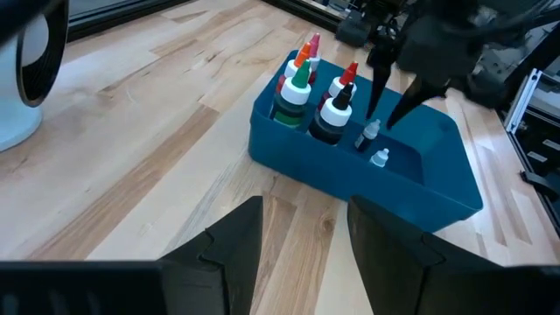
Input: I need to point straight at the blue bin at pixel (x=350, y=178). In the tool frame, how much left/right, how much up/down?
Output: 60 millimeters right / 64 millimeters down
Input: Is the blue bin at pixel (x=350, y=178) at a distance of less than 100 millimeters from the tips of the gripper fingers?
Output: No
